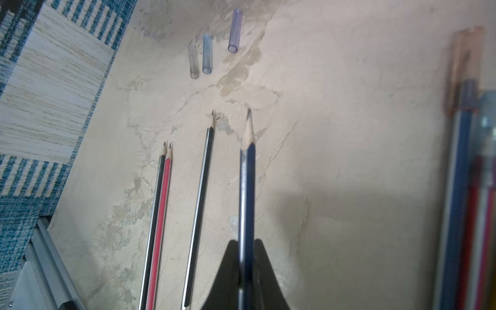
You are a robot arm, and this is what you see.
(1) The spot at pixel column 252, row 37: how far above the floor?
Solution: ~0.0 cm
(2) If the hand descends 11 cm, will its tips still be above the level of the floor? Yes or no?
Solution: No
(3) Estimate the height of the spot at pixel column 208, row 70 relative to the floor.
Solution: ~0.0 cm
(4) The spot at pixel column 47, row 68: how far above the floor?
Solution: ~6.8 cm
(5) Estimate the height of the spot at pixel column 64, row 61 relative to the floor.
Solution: ~5.2 cm
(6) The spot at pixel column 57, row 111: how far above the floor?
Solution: ~3.6 cm
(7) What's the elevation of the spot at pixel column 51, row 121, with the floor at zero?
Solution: ~3.8 cm
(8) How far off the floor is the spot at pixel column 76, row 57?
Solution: ~4.0 cm
